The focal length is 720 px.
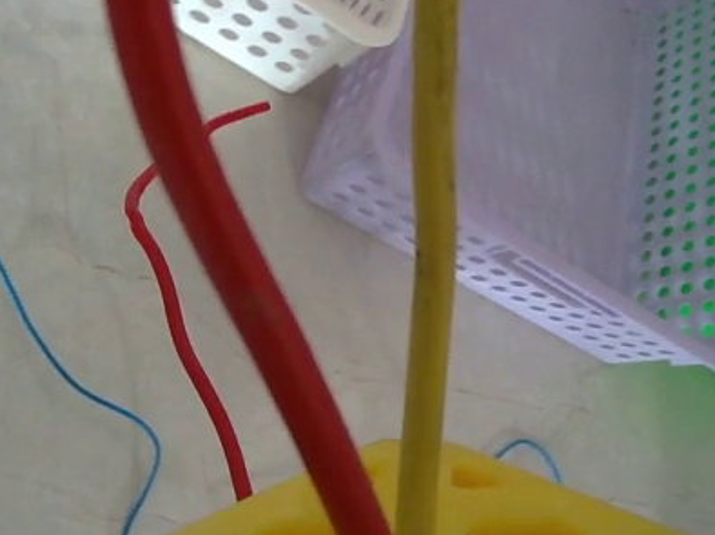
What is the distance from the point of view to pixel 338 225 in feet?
1.174

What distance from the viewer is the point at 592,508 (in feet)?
0.236

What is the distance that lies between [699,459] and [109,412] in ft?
1.275

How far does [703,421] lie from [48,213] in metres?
0.435

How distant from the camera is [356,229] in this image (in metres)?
0.363

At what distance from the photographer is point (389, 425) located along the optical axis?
1.150ft

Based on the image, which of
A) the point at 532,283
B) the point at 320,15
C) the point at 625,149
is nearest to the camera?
the point at 320,15

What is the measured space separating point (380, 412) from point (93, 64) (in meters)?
0.204

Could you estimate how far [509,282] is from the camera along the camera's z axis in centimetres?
36.7

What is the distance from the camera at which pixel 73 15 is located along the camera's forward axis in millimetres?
305

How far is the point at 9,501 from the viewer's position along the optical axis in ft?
0.856

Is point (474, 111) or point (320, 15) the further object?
point (474, 111)

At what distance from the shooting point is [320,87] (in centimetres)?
36.7

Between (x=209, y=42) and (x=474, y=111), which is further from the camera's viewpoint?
(x=474, y=111)

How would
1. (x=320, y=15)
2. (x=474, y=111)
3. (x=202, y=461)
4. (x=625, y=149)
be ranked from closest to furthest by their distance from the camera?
(x=320, y=15) < (x=202, y=461) < (x=474, y=111) < (x=625, y=149)

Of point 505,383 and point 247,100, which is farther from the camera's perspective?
point 505,383

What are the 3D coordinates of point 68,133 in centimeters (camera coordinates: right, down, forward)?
(-11.8, -5.5, 29.5)

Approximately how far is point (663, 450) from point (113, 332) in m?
0.353

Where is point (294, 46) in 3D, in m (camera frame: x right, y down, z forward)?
(-0.028, -0.099, 0.313)

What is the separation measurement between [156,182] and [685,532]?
1.276ft

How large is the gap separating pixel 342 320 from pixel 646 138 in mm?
293

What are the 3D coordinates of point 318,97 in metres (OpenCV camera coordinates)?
(-0.020, -0.088, 0.366)

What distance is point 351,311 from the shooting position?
35.2 cm
